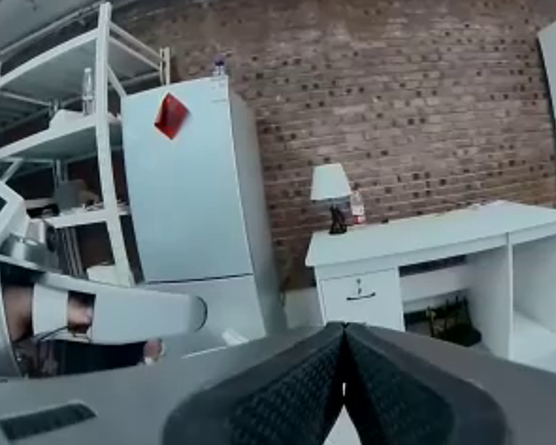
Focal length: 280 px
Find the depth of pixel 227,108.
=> The depth is 1.11 m.
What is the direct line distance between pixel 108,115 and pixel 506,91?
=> Around 2.32 m, point to point.
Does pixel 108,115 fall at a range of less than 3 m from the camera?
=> yes
